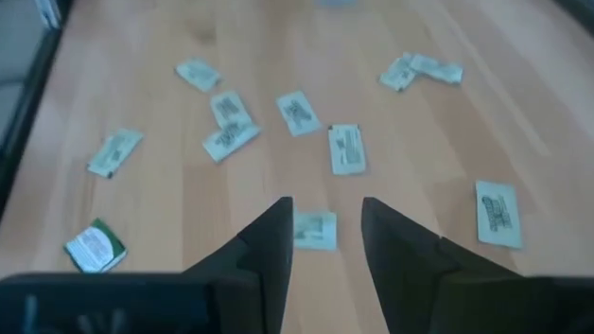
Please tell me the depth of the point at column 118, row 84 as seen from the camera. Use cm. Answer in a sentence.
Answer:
The distance from the camera to the point at column 118, row 84 is 40.2 centimeters.
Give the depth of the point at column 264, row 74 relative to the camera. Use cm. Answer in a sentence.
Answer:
The camera is separated from the point at column 264, row 74 by 39.2 centimeters.
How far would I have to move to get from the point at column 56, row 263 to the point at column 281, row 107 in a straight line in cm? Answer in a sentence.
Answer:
The Euclidean distance from the point at column 56, row 263 to the point at column 281, row 107 measures 27.1 centimeters.
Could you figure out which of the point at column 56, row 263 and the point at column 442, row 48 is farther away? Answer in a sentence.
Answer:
As for the point at column 56, row 263 and the point at column 442, row 48, the farther away is the point at column 442, row 48.
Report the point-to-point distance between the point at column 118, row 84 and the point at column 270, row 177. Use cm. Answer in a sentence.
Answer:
The actual distance between the point at column 118, row 84 and the point at column 270, row 177 is close to 25.3 centimeters.
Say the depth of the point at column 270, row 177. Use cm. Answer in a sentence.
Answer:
From the lens, the point at column 270, row 177 is about 31.6 centimeters away.
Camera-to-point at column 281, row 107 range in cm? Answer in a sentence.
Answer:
From the lens, the point at column 281, row 107 is about 36.2 centimeters away.
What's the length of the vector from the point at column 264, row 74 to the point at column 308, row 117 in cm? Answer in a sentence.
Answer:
The actual distance between the point at column 264, row 74 and the point at column 308, row 117 is close to 9.2 centimeters.
